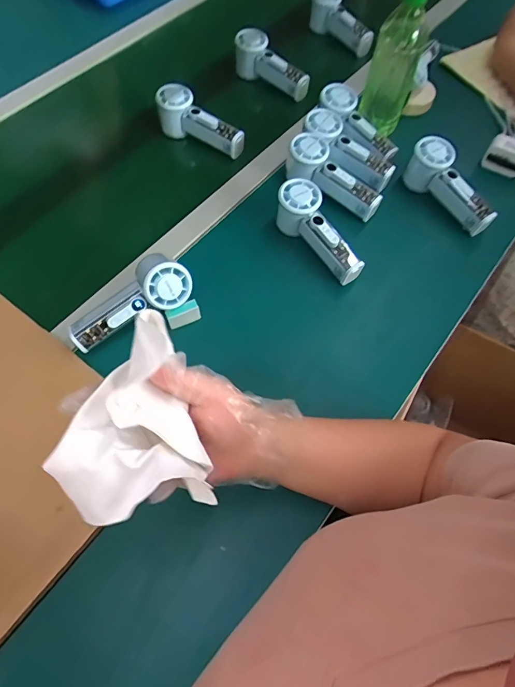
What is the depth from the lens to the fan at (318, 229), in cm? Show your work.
Edge pixels: (284, 182), (346, 285)
Physical size across the line of sight ~ 16.6 cm
Size in pixels = sqrt((346 - 284)**2 + (285 - 182)**2) = 120 px
Focal length ~ 420 px
Depth = focal length * physical size / size in pixels = 420 * 16.6 / 120 = 58.1 cm
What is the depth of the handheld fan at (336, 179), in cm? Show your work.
Edge pixels: (288, 148), (382, 201)
Physical size across the line of sight ~ 15.8 cm
Size in pixels = sqrt((382 - 288)**2 + (201 - 148)**2) = 108 px
Depth = focal length * physical size / size in pixels = 420 * 15.8 / 108 = 61.4 cm
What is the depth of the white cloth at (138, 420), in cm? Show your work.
Edge pixels: (151, 309), (201, 503)
Physical size across the line of sight ~ 13.1 cm
Size in pixels = sqrt((201 - 151)**2 + (503 - 309)**2) = 200 px
Depth = focal length * physical size / size in pixels = 420 * 13.1 / 200 = 27.5 cm
